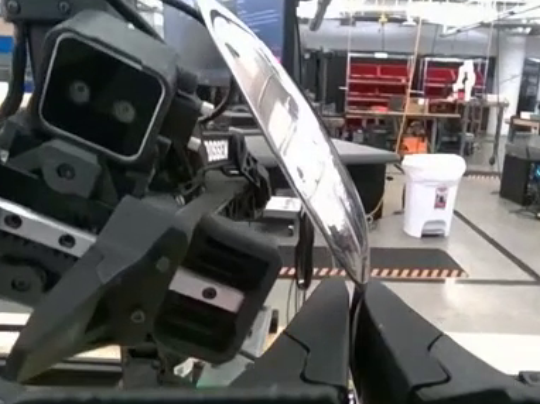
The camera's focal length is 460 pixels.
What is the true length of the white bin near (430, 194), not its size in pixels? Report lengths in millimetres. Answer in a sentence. The actual length of the white bin near (430, 194) is close to 619 millimetres.
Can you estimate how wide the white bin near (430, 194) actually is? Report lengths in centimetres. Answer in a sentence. The width of the white bin near (430, 194) is 38.2 centimetres.
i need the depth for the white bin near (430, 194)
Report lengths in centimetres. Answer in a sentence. The distance from the camera to the white bin near (430, 194) is 342.5 centimetres.
